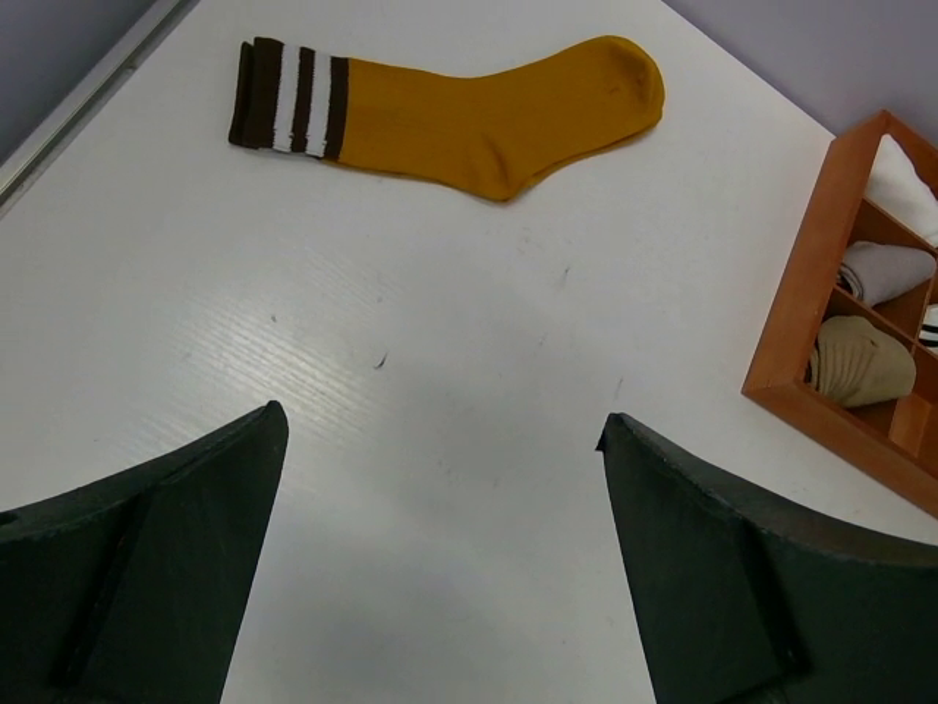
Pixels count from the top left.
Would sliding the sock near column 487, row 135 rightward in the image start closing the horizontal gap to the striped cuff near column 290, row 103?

no

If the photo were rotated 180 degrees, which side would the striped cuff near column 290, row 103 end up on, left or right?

right

